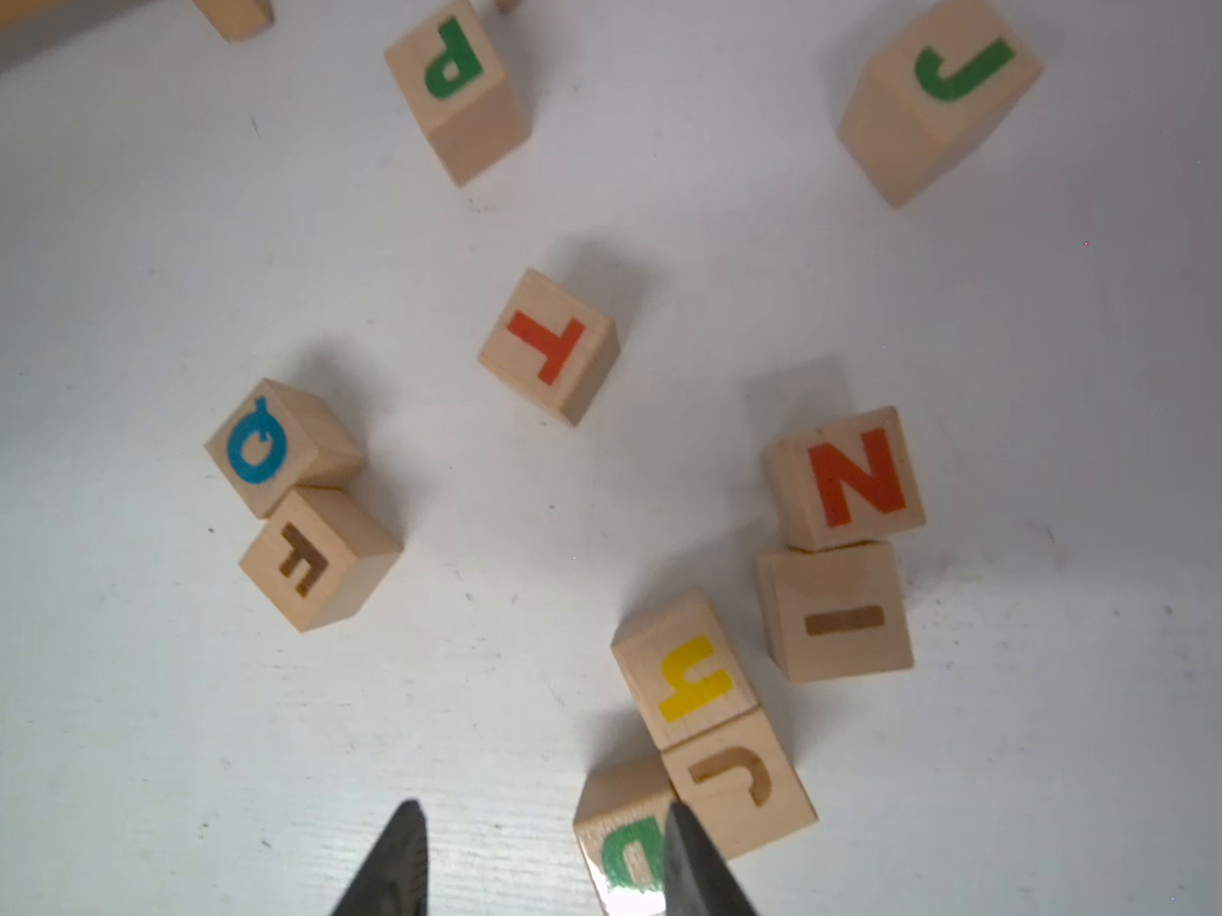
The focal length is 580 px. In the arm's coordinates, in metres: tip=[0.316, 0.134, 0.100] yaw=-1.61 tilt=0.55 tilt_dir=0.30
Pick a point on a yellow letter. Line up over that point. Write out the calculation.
Yellow letter: pixel (689, 677)
Where the gripper would land: (606, 692)
Error right in the picture: about 0.026 m
Error up in the picture: about 0.012 m
Picture right, in the arm's axes = (cos(yaw), sin(yaw)) = (cos(-1.61), sin(-1.61)) = (-0.039, -0.999)
Picture up, in the arm's axes = (-sin(yaw), cos(yaw)) = (0.999, -0.039)
Move = error right * picture right + error up * picture up = 0.026 * (-0.039, -0.999) + 0.012 * (0.999, -0.039) = (0.011, -0.026) m
New position = tip + move = (0.316, 0.134) + (0.011, -0.026) = (0.327, 0.108) m
Length of the move = sqrt(0.011^2 + (-0.026)^2) = 0.028 m
Already lined up (within 0.02 m)? 0.028 >= 0.02, so no
